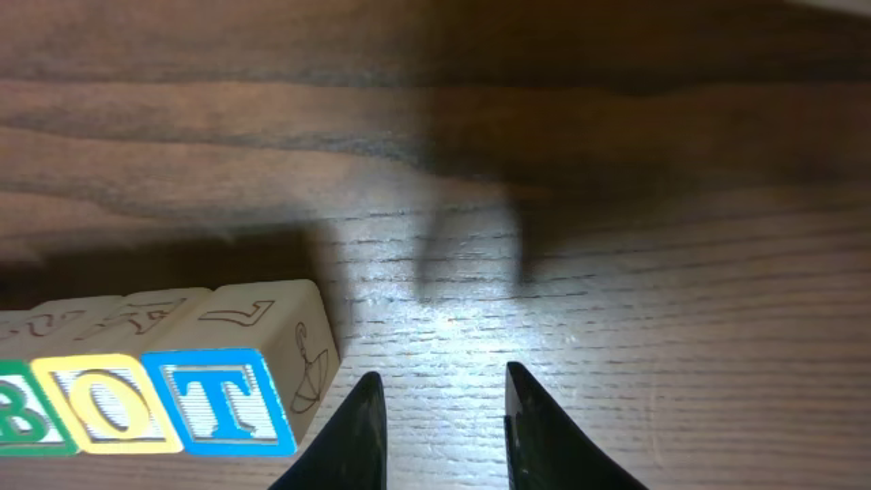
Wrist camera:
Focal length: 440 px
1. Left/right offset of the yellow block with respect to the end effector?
77 mm left
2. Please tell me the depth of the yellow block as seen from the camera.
102 mm
